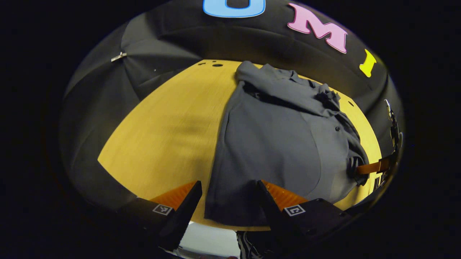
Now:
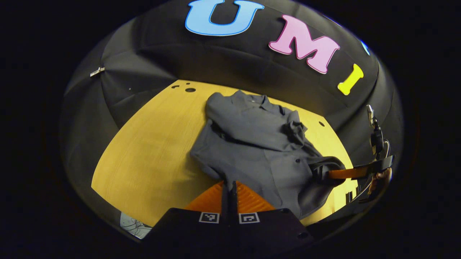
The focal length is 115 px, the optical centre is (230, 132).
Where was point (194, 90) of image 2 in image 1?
[221, 65]
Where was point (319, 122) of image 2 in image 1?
[348, 102]
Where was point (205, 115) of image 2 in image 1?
[236, 80]
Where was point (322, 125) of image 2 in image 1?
[352, 105]
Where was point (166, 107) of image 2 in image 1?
[195, 78]
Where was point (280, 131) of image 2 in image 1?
[314, 98]
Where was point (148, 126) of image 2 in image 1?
[175, 92]
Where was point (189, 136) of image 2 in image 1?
[220, 97]
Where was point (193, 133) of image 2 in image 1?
[225, 95]
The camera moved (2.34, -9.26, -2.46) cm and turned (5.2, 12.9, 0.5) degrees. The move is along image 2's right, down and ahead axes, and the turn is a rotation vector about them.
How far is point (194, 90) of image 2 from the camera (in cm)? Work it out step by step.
Match in image 1: (221, 65)
Lens distortion: too large to triangulate
Estimated depth: about 53.3 cm
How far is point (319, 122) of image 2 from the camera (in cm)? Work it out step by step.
Match in image 1: (348, 102)
Lens distortion: too large to triangulate
Estimated depth: about 58.8 cm
